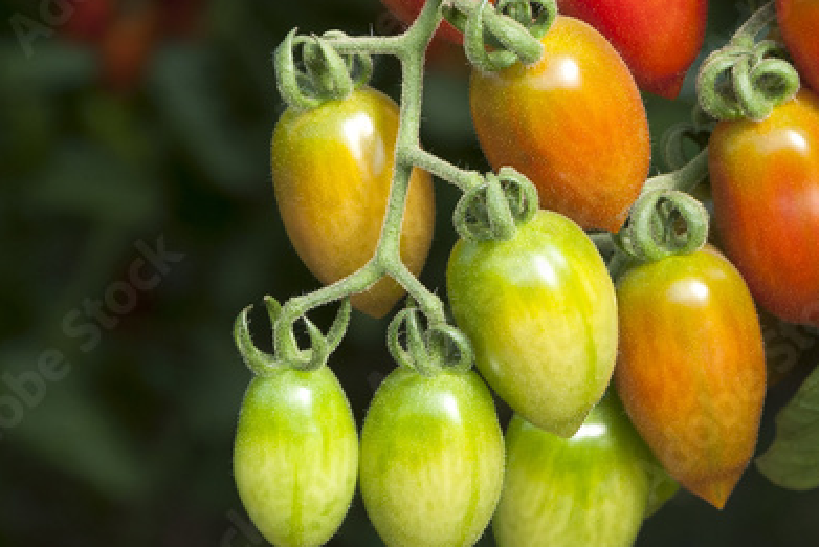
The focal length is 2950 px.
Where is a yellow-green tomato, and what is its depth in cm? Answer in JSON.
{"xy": [539, 317], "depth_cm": 44.2}
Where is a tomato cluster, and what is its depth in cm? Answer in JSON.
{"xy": [637, 26], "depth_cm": 47.3}
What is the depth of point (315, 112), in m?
0.463
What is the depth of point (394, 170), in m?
0.456
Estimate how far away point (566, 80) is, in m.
0.451
